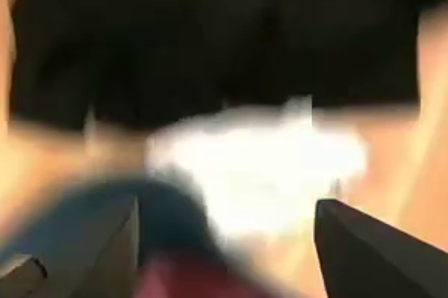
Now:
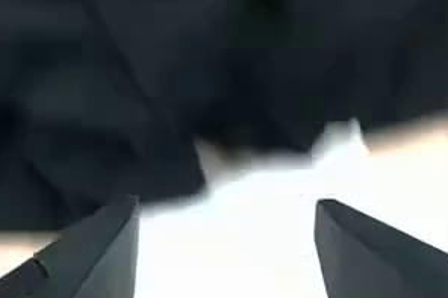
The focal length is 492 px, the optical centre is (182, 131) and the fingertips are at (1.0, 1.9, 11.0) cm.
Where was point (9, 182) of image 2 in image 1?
[117, 98]
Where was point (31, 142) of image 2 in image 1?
[131, 81]
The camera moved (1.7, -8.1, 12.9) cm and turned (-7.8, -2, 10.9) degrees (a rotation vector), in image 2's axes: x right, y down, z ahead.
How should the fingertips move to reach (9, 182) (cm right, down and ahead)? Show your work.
Same point in image 1: (117, 98)
Lens distortion: small
With the camera's turn undone = (117, 98) rotated by (7.8, 2, -10.9) degrees = (122, 42)
Parallax in y = 42 - 182 = -140 px
Pixels from centre = 42 - 131 = -89 px
Depth = (focal length · move down - pixels from centre · move ahead) / parallax = (492 · (-8.1) - (-89) · 12.9) / (-140) = (-3985.2 - (-1148.1)) / (-140) = -2837.1 / (-140) = 20.3 cm
Right of the camera = (x - centre x) · depth / focal length = (9 - 182) · 20.3 / 492 = -7.1 cm
Down from the camera = (y - centre y) · depth / focal length = (182 - 131) · 20.3 / 492 = 2.1 cm
From the fingertips = (right, down, depth) - fingertips = (-7.1, 2.1, 20.3) - (1.0, 1.9, 11.0) = (-8.1, 0.2, 9.3) cm
Between the fingers? no
